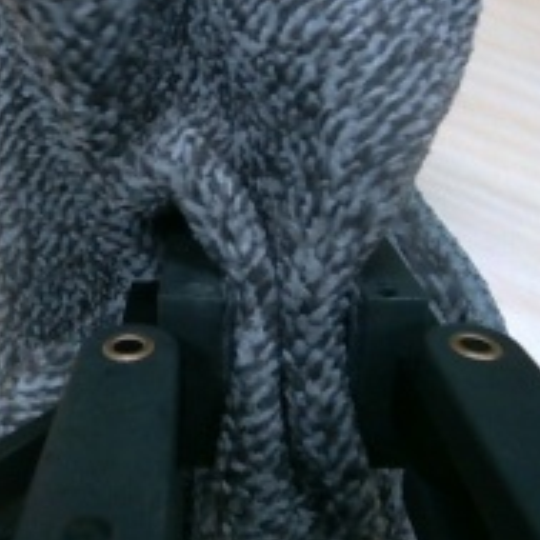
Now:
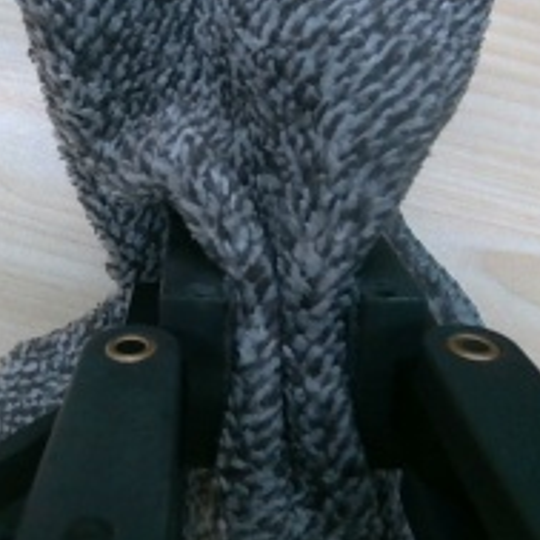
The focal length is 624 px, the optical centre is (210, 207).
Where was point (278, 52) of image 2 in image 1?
moved
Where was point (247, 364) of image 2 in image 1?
moved
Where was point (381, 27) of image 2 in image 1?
moved
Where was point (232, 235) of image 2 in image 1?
moved
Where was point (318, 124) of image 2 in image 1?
moved
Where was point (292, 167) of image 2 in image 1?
moved
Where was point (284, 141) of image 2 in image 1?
moved
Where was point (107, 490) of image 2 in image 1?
on the gripper
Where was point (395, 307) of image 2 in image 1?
on the gripper
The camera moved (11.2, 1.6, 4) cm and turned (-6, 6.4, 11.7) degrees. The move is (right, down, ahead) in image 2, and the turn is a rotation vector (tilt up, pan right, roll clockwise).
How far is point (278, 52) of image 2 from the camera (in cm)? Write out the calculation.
Same point in image 1: it moved, so can't triangulate
Estimated depth ≈ 7.4 cm
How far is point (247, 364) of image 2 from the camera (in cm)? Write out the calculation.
Same point in image 1: it moved, so can't triangulate
Estimated depth ≈ 7.7 cm
